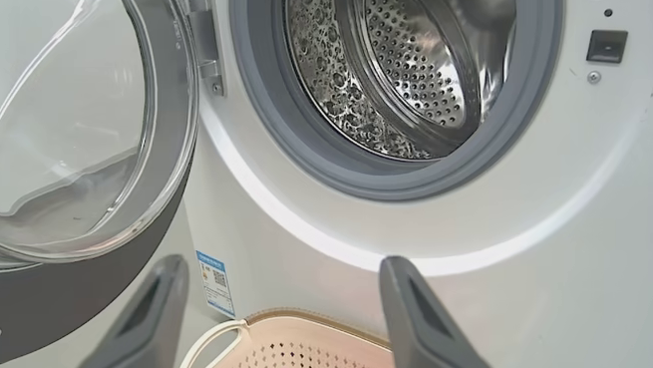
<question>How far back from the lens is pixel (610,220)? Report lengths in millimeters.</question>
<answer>It's 399 millimeters away.</answer>
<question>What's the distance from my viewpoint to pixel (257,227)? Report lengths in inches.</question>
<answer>I'd say 24 inches.</answer>
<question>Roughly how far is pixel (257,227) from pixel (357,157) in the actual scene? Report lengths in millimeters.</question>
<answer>About 158 millimeters apart.</answer>
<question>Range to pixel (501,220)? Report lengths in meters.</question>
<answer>Somewhere near 0.46 meters.</answer>
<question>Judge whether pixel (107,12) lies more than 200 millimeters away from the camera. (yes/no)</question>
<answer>Yes.</answer>
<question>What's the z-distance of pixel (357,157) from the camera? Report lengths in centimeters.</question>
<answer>I'd say 55 centimeters.</answer>
